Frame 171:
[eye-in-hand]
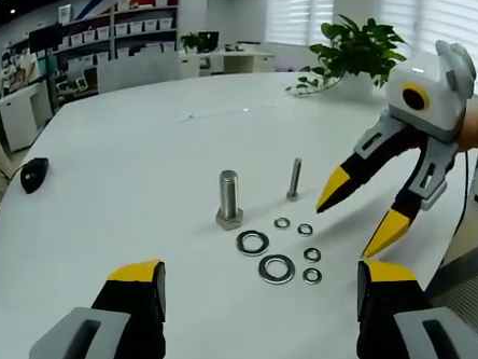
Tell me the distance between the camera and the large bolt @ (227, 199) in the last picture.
Roughly 24.0 centimeters.

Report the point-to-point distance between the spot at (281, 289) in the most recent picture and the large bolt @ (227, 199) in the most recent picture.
Roughly 10.8 centimeters.

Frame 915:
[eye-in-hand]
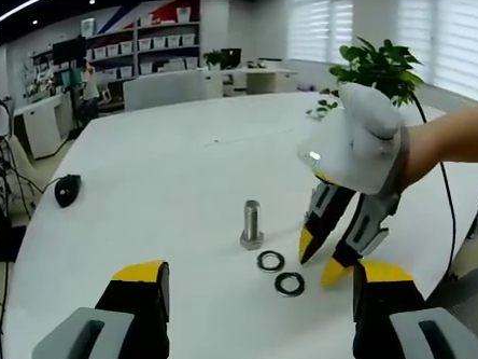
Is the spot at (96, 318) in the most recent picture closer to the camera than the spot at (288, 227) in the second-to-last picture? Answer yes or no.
Yes.

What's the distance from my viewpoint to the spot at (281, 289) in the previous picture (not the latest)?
Roughly 19.3 centimeters.

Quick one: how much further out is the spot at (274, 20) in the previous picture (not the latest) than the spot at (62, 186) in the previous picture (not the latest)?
Roughly 329.9 centimeters.

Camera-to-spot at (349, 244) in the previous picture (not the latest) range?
Roughly 23.4 centimeters.

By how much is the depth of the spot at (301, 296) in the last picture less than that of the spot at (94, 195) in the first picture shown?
7.2 centimeters.

